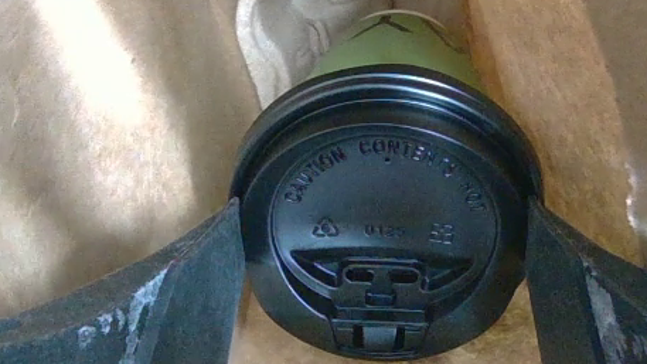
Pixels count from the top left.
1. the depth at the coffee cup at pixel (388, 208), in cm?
13.4 cm
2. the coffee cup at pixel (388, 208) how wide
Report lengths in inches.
3.1 in
